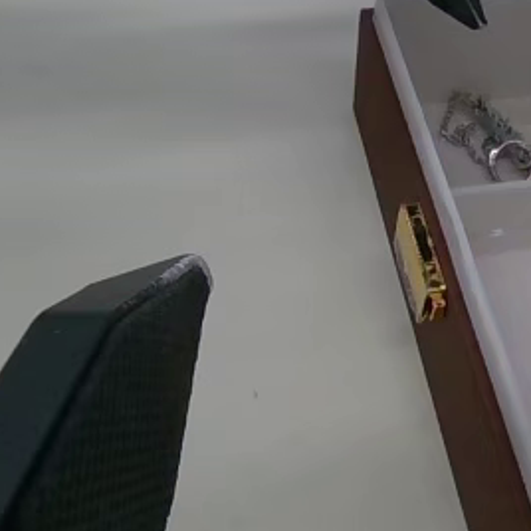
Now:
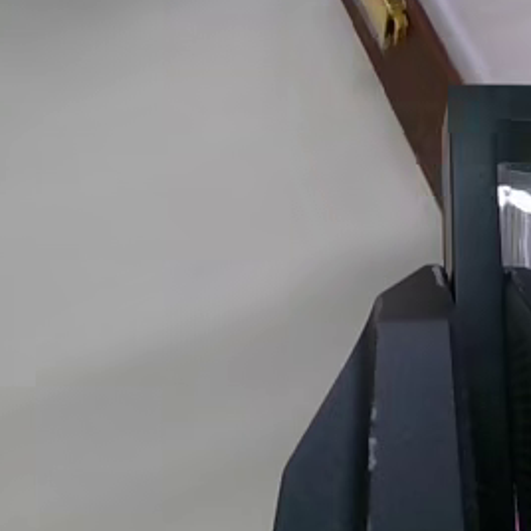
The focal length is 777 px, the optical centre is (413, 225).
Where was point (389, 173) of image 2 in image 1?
[410, 439]
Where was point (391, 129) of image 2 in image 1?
[419, 391]
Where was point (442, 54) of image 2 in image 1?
[474, 346]
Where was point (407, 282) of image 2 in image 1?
on the gripper
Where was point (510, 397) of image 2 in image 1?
on the gripper
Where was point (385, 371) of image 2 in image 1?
on the gripper
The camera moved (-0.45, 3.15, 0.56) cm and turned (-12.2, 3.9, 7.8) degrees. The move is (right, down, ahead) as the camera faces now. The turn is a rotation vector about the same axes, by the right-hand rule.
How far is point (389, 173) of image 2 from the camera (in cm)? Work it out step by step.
In image 1: (410, 439)
Lens distortion: small
With the camera's turn undone = (410, 439) rotated by (12.2, -3.9, -7.8) degrees = (375, 271)
Parallax in y = 271 - 173 = 98 px
Pixels from centre = 271 - 225 = 46 px
Depth = (focal length * move down - pixels from centre * move ahead) / parallax = (777 * 3.15 - 46 * 0.56) / 98 = (2447.55 - 25.76) / 98 = 2421.79 / 98 = 24.7 cm
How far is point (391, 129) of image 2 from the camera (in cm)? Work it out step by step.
In image 1: (419, 391)
Lens distortion: small
With the camera's turn undone = (419, 391) rotated by (12.2, -3.9, -7.8) degrees = (377, 225)
Parallax in y = 225 - 129 = 96 px
Pixels from centre = 225 - 225 = 0 px
Depth = (focal length * move down - pixels from centre * move ahead) / parallax = (777 * 3.15 - 0 * 0.56) / 96 = (2447.55 - 0) / 96 = 2447.55 / 96 = 25.5 cm
